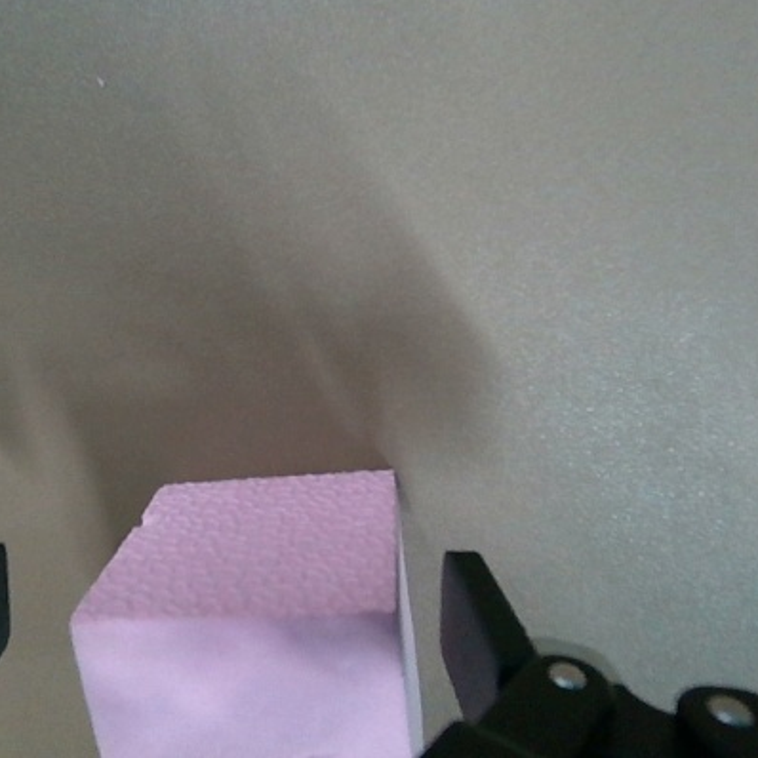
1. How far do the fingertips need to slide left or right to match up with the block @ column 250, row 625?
right 0.007 m
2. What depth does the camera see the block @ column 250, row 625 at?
0.129 m
